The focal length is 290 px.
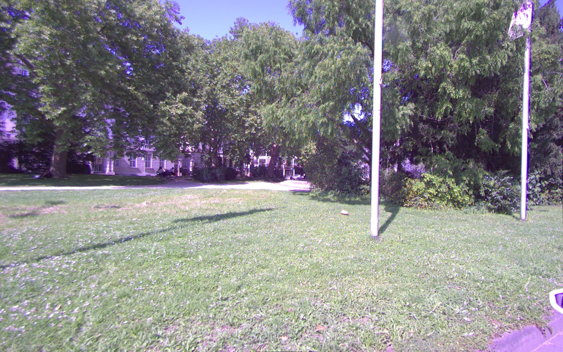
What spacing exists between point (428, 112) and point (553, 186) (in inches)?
418

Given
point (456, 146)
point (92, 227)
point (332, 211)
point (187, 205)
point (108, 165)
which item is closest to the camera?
point (92, 227)

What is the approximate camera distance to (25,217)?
577 cm

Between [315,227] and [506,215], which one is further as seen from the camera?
[506,215]

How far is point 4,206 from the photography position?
6.98 metres

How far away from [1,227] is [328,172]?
13.3 meters

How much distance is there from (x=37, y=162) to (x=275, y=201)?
1239 inches

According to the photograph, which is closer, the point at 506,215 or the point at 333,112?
the point at 333,112

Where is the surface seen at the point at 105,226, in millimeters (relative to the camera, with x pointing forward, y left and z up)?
(5552, 3433, -891)

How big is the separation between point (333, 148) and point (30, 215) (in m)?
39.3

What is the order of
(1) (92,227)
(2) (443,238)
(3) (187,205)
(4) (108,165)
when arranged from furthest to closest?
(4) (108,165) > (3) (187,205) > (2) (443,238) > (1) (92,227)

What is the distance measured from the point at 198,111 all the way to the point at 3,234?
20.4 meters

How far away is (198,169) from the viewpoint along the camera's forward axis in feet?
95.8

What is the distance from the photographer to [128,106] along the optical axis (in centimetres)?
2136

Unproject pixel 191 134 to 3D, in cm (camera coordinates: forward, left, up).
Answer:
(2389, 762, 346)

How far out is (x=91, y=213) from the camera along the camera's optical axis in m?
6.52

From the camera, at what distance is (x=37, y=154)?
29944 mm

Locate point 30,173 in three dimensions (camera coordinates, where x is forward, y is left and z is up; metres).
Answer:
(26.08, 22.88, 0.39)

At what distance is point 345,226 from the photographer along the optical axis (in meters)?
6.74

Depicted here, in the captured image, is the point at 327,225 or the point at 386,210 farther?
the point at 386,210

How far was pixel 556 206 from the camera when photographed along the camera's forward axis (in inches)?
574

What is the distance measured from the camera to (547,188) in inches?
651

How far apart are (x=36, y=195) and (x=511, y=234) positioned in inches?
591
